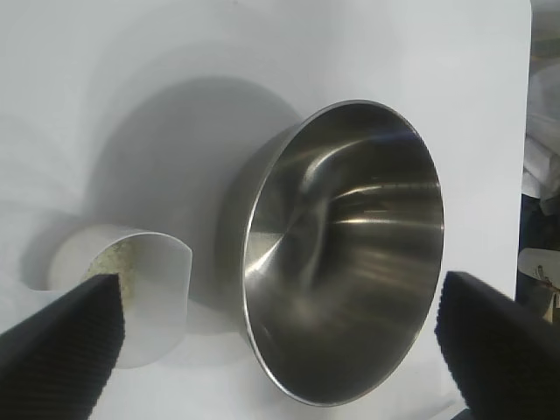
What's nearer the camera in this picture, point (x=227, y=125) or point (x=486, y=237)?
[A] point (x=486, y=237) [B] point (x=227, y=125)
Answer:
B
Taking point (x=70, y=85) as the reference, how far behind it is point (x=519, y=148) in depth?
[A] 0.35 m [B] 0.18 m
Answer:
A
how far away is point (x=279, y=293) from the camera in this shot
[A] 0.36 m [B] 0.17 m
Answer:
A
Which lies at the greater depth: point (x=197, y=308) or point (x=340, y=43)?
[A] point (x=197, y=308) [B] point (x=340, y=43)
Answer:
B
